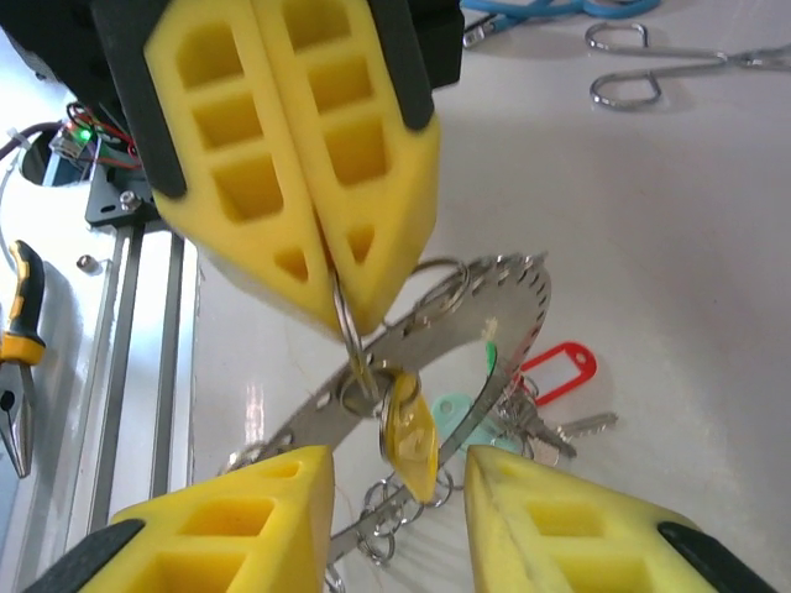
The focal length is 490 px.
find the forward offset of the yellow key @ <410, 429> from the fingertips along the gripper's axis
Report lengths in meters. 0.006 m
